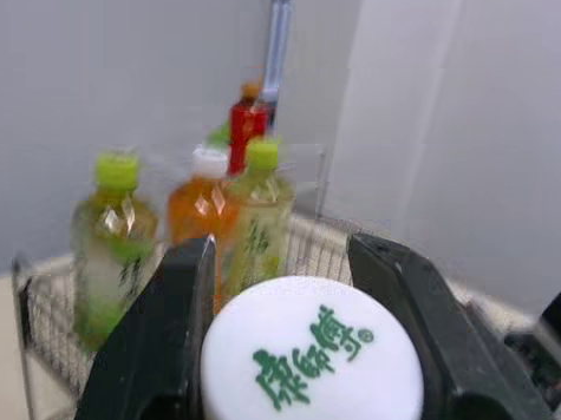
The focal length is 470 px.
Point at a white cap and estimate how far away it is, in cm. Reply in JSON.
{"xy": [312, 380], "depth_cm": 6.2}
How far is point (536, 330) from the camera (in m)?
0.35
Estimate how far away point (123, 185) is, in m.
0.34
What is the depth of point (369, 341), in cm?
6.6
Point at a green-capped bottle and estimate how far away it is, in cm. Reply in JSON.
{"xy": [115, 224], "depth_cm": 33.4}
